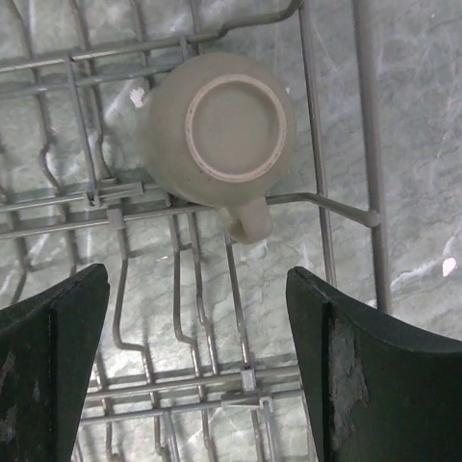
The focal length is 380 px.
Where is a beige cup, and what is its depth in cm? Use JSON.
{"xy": [218, 125], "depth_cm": 13.9}
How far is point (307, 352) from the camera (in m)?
0.12
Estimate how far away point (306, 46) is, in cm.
19.2
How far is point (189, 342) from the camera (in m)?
0.22
